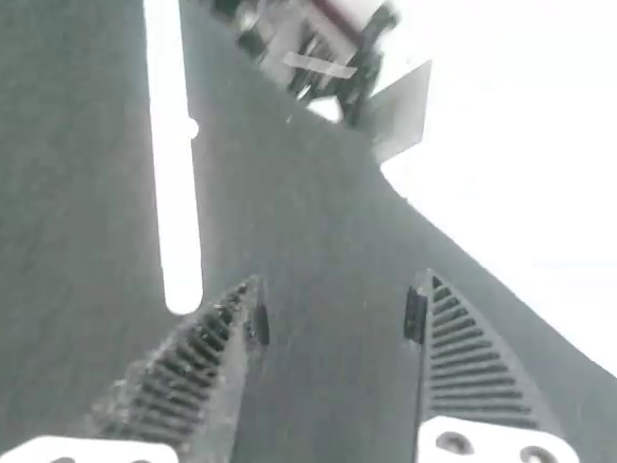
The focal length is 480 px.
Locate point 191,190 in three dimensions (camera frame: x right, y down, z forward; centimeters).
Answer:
(-4.2, -1.5, 17.2)

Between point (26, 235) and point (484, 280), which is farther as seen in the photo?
point (484, 280)

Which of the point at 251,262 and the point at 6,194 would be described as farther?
the point at 251,262

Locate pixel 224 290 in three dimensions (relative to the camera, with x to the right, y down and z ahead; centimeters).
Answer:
(-2.9, 2.1, 16.8)

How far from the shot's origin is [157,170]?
166mm

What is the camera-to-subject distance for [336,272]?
202 millimetres

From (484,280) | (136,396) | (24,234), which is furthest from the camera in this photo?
(484,280)

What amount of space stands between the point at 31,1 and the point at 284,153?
102 mm

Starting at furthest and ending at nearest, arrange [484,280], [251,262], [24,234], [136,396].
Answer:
1. [484,280]
2. [251,262]
3. [24,234]
4. [136,396]

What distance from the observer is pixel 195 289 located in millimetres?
162

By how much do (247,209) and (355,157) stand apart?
0.07 meters

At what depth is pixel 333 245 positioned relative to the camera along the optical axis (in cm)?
20.6

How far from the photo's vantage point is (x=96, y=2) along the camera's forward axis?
170mm

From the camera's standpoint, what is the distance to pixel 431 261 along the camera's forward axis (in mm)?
243

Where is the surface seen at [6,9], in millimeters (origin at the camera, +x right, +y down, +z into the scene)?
(-95, -70, 150)

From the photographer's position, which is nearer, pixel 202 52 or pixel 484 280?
pixel 202 52

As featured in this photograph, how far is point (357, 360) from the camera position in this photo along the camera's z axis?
0.20 meters

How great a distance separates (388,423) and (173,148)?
13.6 cm

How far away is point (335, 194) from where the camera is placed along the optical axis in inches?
8.46

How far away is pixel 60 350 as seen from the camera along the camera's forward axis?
0.433 feet

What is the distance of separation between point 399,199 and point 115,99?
0.14 m

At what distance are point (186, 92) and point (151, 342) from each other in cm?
9.3
